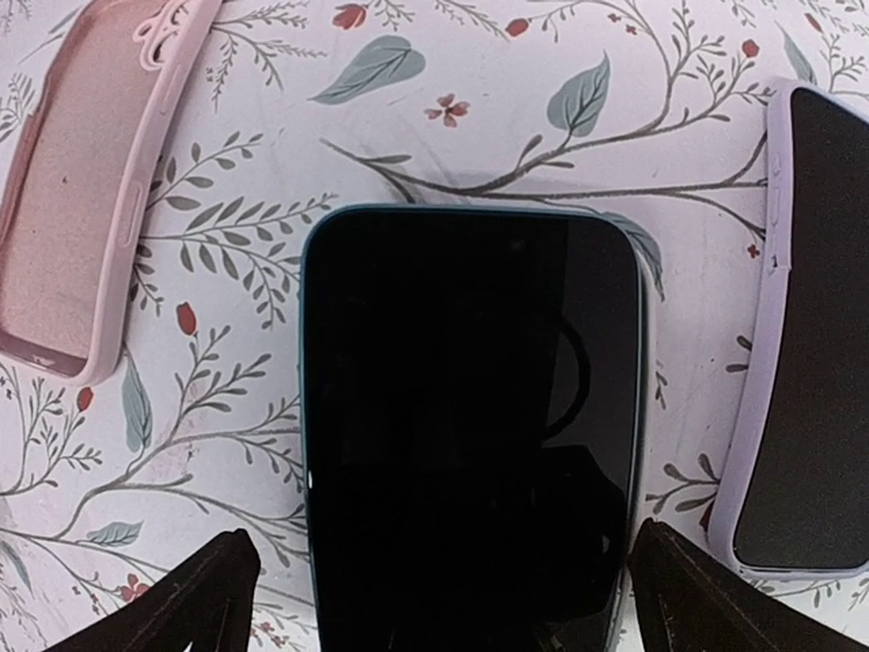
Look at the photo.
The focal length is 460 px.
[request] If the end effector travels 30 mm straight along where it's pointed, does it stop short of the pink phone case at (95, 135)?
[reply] Yes
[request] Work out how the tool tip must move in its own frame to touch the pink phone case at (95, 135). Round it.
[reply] You'd move 12 cm to the left, 9 cm up and 8 cm forward.
